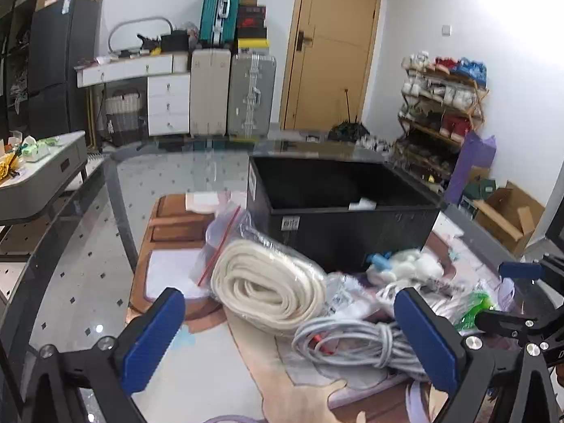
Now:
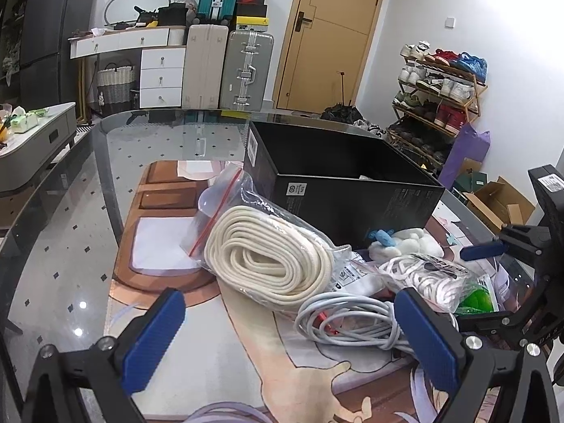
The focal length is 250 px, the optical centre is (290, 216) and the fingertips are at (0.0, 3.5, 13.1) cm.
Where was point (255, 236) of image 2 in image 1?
[254, 268]
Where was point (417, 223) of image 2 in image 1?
[414, 244]
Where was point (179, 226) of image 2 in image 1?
[188, 257]
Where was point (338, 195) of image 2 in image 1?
[331, 225]
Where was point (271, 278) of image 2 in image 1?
[270, 305]
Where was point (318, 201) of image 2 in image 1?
[313, 232]
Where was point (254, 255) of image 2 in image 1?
[254, 285]
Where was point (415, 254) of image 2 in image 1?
[411, 277]
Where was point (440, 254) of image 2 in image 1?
[439, 273]
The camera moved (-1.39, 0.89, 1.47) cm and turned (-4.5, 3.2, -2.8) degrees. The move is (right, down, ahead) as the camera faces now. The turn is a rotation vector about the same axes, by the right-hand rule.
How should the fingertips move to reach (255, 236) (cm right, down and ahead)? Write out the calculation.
In image 1: (254, 268)
Lens distortion: too large to triangulate
Depth ≈ 15.5 cm
Right of the camera = (x - centre x) × depth / focal length = (255 - 290) × 15.5 / 250 = -2.2 cm
Down from the camera = (y - centre y) × depth / focal length = (236 - 216) × 15.5 / 250 = 1.2 cm
Offset = (right, down, depth) - fingertips = (-2.2, 1.2, 15.5) - (0.0, 3.5, 13.1) = (-2.2, -2.3, 2.4) cm
Between the fingers? no
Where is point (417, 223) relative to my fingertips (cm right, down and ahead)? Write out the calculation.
In image 1: (414, 244)
Lens distortion: large, but it mostly cancels out here
Without the rotation = (414, 244) rotated by (4.5, -3.2, 2.8) degrees = (395, 229)
Disparity in x = 395 - 417 = -22 px
Pixels from centre = 395 - 290 = 105 px
Depth = (focal length × move right - pixels from centre × move ahead) / disparity = (250 × (-1.39) - 105 × 1.47) / (-22) = (-347.5 - 154.35) / (-22) = -501.85 / (-22) = 22.8 cm
Right of the camera ≈ 12.6 cm
Down from the camera ≈ 0.7 cm
Offset = (right, down, depth) - fingertips = (12.6, 0.7, 22.8) - (0.0, 3.5, 13.1) = (12.6, -2.8, 9.7) cm
Between the fingers? no
